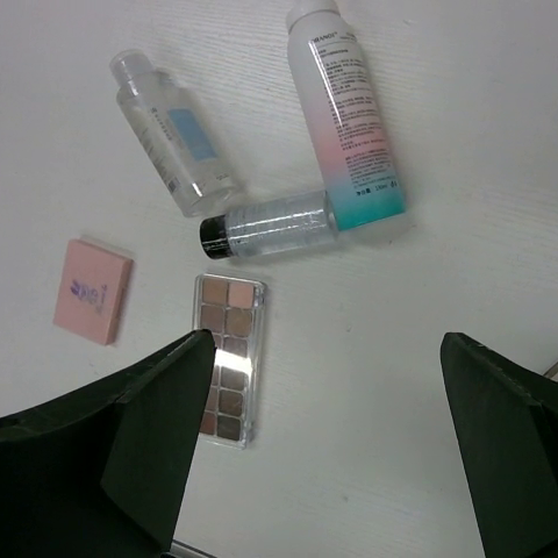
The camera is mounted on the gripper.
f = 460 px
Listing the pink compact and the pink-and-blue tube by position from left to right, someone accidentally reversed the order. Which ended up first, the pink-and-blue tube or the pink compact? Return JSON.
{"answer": "the pink-and-blue tube"}
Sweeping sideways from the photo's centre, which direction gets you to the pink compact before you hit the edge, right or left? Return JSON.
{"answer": "left"}
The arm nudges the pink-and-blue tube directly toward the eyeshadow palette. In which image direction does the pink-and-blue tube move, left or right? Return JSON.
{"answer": "left"}
